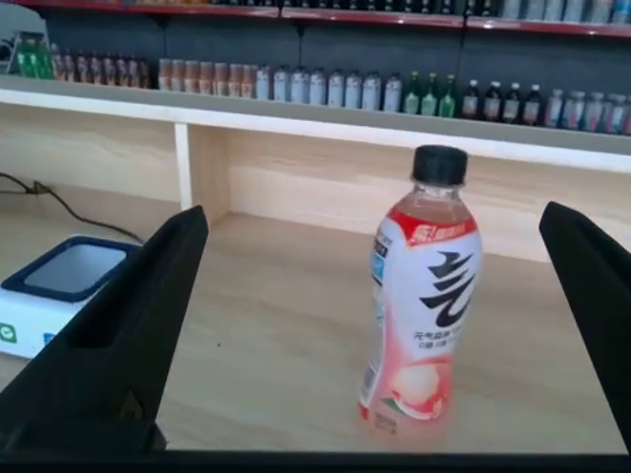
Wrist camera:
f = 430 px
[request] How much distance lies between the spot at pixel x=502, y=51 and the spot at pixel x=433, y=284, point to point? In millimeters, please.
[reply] around 1902 mm
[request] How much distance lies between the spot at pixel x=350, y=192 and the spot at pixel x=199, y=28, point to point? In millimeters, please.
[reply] around 2046 mm
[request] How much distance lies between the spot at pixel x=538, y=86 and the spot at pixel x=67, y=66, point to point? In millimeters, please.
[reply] around 2179 mm
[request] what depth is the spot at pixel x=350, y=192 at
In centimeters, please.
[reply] around 57 cm
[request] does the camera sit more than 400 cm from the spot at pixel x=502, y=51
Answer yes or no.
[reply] no
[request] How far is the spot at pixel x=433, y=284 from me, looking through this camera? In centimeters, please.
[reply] around 22 cm
